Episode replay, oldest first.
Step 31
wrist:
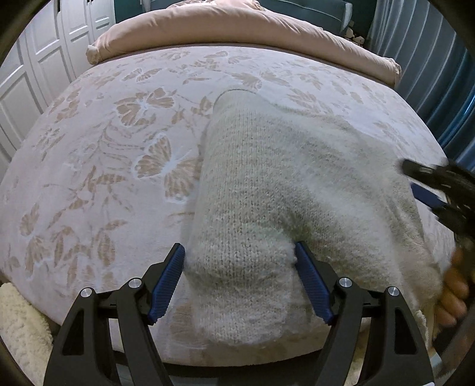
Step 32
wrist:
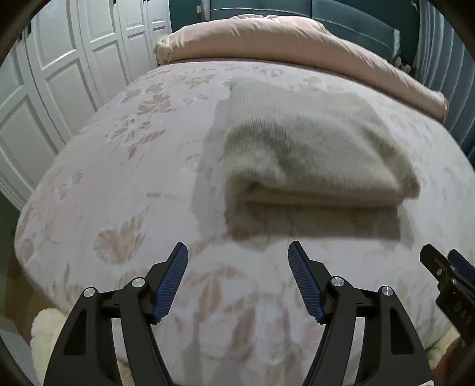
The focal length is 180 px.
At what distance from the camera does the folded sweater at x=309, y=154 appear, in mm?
160
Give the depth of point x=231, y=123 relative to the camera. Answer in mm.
175
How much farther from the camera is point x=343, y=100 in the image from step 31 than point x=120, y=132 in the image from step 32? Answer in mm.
89
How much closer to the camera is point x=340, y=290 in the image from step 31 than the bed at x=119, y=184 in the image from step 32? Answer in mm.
142
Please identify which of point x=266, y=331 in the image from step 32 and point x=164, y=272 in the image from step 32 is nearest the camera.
point x=164, y=272 in the image from step 32
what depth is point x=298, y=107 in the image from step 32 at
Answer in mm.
184
